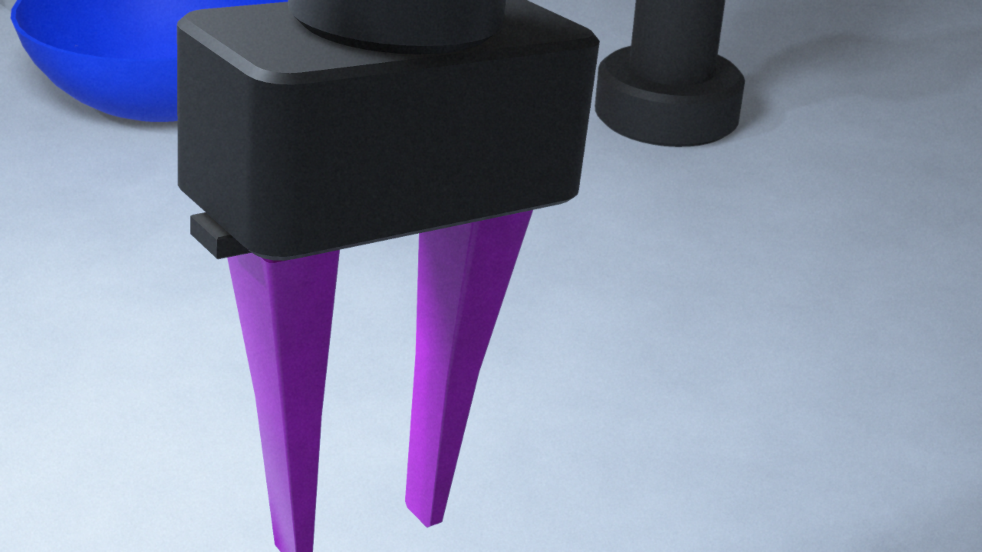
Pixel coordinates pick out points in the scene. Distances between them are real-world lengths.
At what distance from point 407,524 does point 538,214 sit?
269 millimetres

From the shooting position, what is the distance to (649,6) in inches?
32.61

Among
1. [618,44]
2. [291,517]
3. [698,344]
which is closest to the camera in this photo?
[291,517]

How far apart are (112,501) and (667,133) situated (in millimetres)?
434

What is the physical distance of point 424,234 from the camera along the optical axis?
0.383 m

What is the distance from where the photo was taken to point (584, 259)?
0.725 metres

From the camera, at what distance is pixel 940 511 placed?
0.562 metres

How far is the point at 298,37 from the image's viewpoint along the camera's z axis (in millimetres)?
318

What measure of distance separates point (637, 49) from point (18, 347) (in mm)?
420

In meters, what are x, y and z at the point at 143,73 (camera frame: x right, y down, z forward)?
(-0.200, -0.117, 0.779)

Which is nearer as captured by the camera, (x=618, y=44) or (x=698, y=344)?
(x=698, y=344)

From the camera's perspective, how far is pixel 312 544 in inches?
15.21

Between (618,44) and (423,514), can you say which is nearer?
(423,514)

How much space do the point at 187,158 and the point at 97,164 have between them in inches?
19.18

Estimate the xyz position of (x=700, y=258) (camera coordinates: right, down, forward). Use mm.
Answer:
(114, -9, 731)

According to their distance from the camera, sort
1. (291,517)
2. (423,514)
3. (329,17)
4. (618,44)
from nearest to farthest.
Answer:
(329,17) → (291,517) → (423,514) → (618,44)

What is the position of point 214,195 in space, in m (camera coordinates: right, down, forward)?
(-0.066, -0.019, 0.324)

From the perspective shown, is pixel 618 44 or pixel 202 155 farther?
pixel 618 44

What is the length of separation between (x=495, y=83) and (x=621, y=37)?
2.282 ft

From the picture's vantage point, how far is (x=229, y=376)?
2.034 ft

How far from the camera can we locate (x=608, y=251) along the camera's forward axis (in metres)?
0.733

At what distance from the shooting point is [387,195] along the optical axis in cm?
32.3

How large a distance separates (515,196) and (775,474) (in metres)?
0.278
